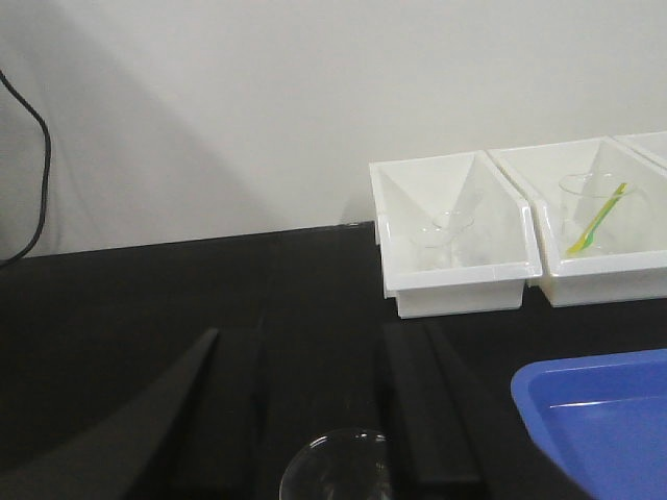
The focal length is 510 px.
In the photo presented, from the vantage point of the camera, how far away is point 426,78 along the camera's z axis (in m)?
0.70

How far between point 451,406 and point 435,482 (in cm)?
1.8

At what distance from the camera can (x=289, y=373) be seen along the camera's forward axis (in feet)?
1.65

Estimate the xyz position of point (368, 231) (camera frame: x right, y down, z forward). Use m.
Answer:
(0.071, 0.005, 0.763)

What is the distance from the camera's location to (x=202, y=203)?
79.4cm

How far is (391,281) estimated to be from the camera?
516 millimetres

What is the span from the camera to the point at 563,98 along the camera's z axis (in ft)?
2.31

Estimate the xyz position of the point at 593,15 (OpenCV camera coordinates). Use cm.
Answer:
(35.0, -27.5, 66.1)

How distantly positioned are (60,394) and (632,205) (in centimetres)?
63.5

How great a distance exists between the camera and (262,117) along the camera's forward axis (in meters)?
0.73

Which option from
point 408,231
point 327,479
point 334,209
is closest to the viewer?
point 327,479

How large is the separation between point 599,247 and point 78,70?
0.71 metres

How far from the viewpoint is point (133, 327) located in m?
0.62

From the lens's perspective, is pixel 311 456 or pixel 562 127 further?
pixel 562 127

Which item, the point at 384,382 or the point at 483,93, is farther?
the point at 483,93

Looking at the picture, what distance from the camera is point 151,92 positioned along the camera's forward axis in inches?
28.59

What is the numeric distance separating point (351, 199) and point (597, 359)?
430 millimetres

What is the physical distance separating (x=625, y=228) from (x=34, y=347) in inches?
27.16

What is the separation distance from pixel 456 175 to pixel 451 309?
223mm

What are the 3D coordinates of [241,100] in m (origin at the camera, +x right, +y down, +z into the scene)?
(-0.112, -0.181, 0.725)

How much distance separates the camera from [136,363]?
1.819 ft

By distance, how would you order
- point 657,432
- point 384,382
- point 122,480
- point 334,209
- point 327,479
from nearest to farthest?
point 122,480, point 384,382, point 327,479, point 657,432, point 334,209

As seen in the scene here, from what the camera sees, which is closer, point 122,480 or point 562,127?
point 122,480
